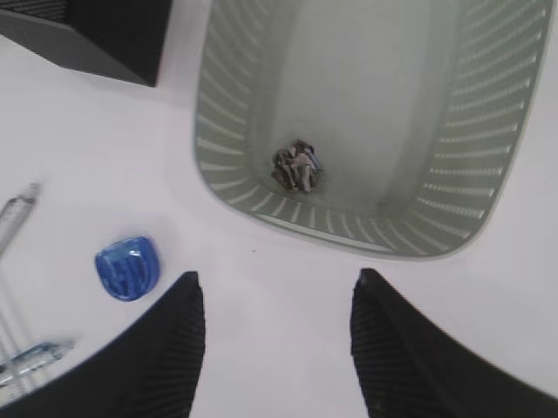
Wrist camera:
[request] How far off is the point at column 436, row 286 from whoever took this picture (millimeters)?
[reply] 294 mm
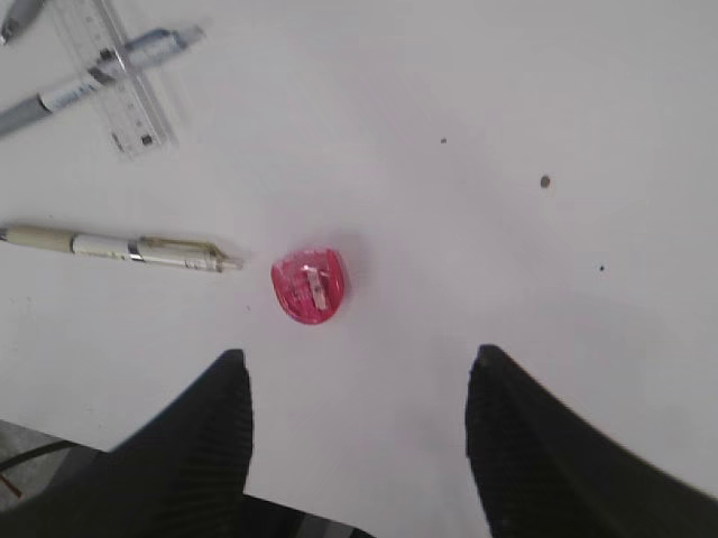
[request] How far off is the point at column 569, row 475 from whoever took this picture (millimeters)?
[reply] 72 mm
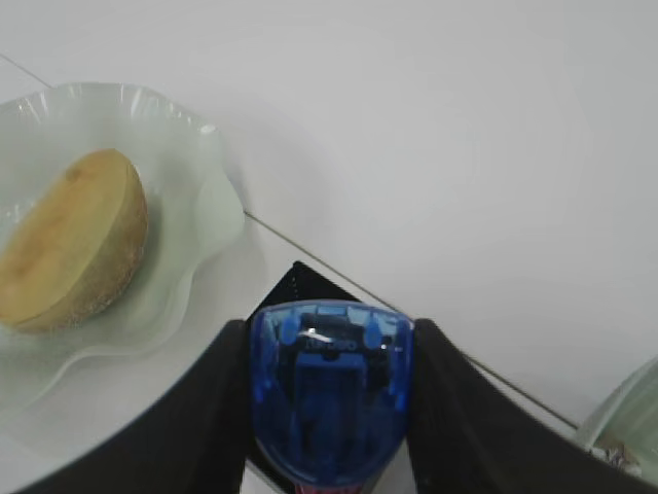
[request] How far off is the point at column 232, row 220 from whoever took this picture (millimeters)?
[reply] 319 mm
